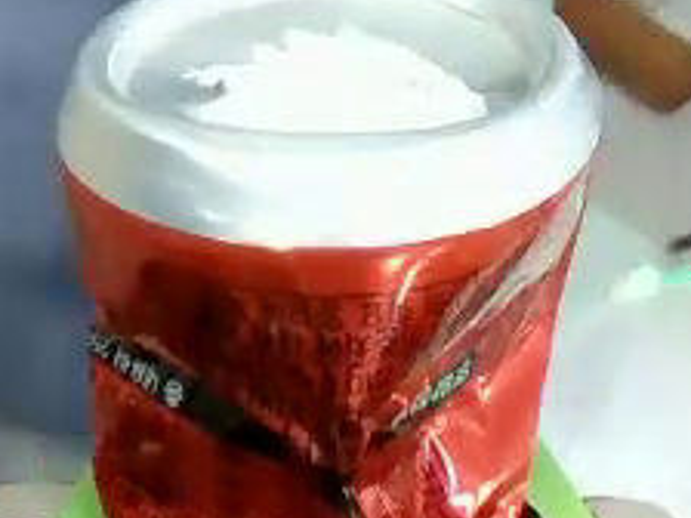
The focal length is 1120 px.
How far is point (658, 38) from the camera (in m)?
1.792
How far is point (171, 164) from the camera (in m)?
0.095
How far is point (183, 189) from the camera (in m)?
0.094
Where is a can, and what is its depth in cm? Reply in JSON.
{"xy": [328, 158], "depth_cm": 9.2}
